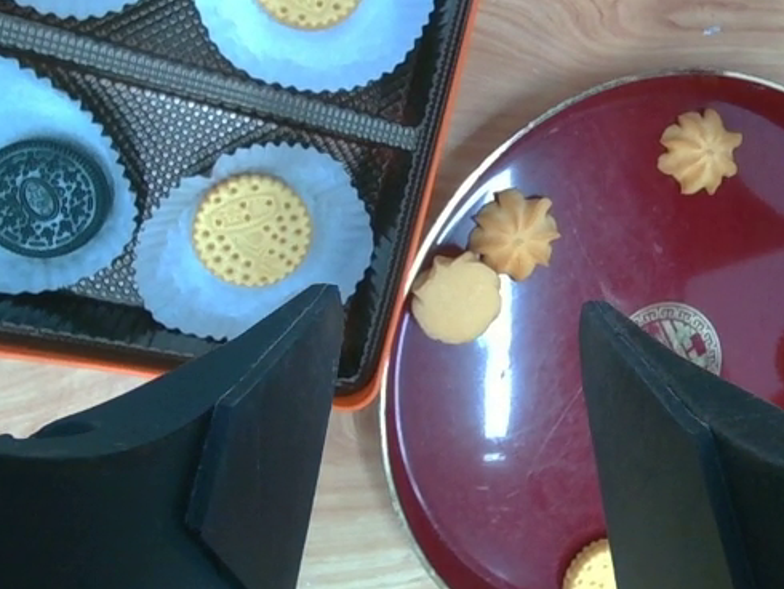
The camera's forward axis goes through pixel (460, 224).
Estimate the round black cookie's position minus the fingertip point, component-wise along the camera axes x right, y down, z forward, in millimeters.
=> [-159, -33, 111]
